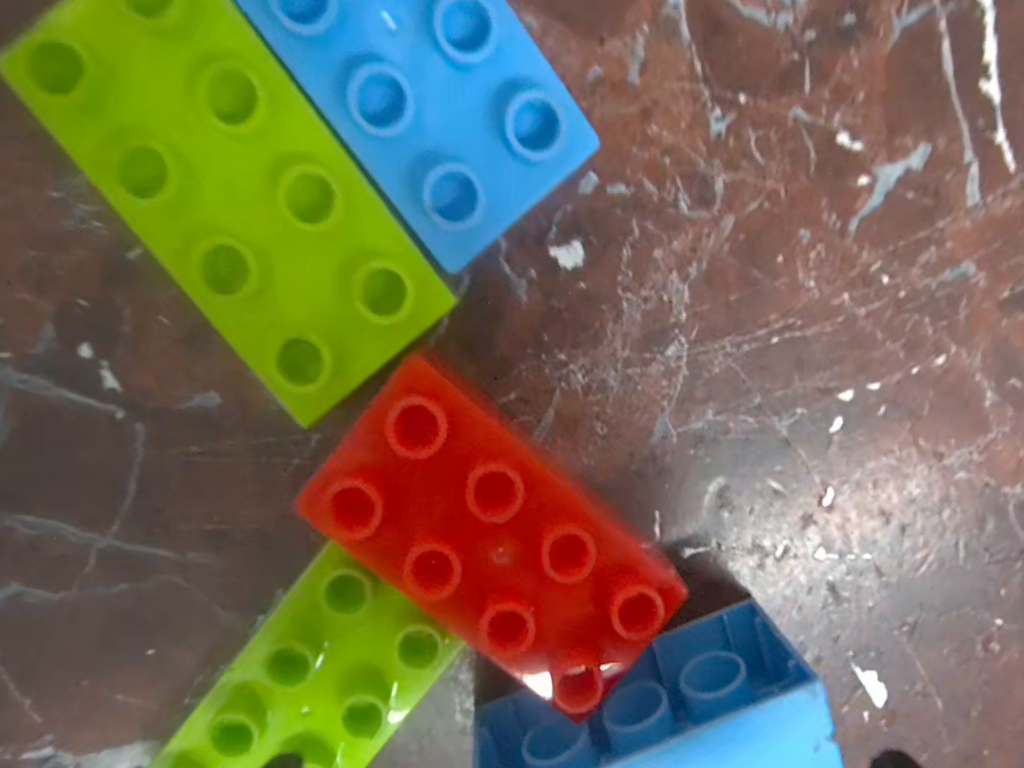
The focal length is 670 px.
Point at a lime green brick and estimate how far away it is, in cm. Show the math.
Position in the image: (146, 75)
Endpoints: (147, 246), (311, 107)
Span in pixels = √((311 − 147)² + (246 − 107)²) = 215 px
Actual span ≈ 3.1 cm
Depth = focal length × actual span ÷ span in pixels = 670 × 3.1 ÷ 215 = 9.7 cm
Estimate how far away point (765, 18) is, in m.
0.126
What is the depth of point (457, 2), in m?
0.099
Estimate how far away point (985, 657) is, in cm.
15.7
